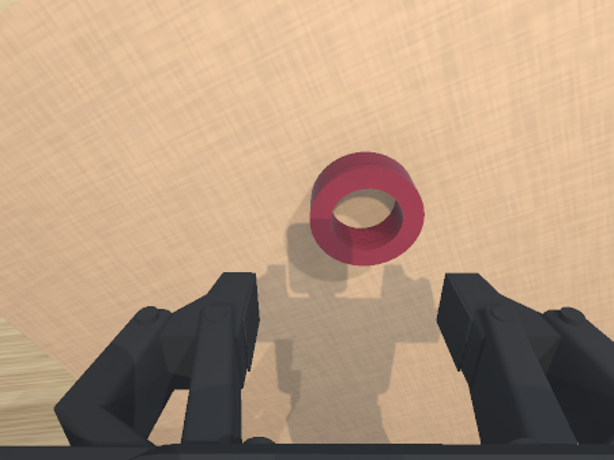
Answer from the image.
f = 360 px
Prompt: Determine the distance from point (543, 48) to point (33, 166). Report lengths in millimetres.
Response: roughly 230 millimetres

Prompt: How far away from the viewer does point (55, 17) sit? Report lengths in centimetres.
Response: roughly 13.7 centimetres

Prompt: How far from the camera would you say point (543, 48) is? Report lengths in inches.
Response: roughly 5.4 inches

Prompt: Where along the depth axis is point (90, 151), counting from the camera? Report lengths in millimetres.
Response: roughly 167 millimetres

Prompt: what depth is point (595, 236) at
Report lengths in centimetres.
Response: roughly 18.2 centimetres

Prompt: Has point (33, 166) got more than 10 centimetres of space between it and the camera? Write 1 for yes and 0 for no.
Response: 1

